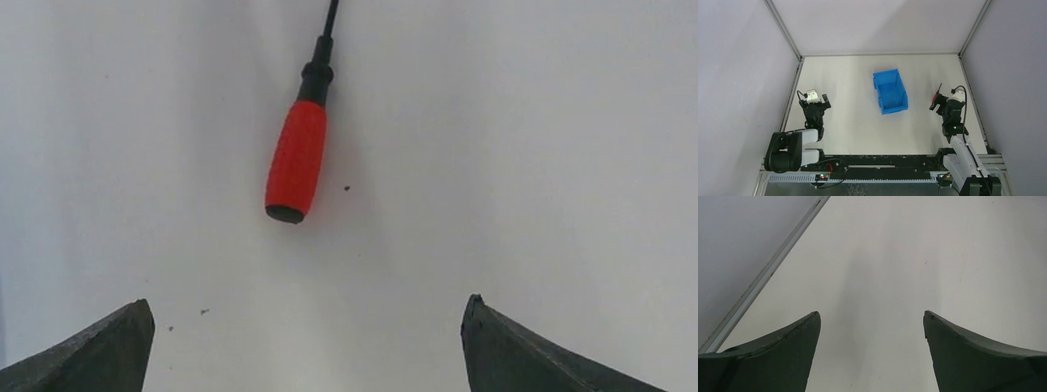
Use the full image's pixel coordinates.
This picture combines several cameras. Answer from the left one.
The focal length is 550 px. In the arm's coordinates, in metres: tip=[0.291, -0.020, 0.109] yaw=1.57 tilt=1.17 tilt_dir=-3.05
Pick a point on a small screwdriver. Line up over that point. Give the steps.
Small screwdriver: pixel (297, 161)
Going straight down, the gripper lands at: (351, 352)
Gap right in the picture ~ -0.020 m
Gap up in the picture ~ 0.083 m
Picture right, in the arm's axes = (cos(yaw), sin(yaw)) = (cos(1.57), sin(1.57)) = (0.001, 1.000)
Picture up, in the arm's axes = (-sin(yaw), cos(yaw)) = (-1.000, 0.001)
Move = gap right * picture right + gap up * picture up = -0.020 * (0.001, 1.000) + 0.083 * (-1.000, 0.001) = (-0.083, -0.020) m
New position = tip + move = (0.291, -0.020) + (-0.083, -0.020) = (0.208, -0.040) m
Length of the move = sqrt((-0.083)**2 + (-0.020)**2) = 0.085 m
Lined up before the move (within 0.02 m)? 0.085 >= 0.02, so no
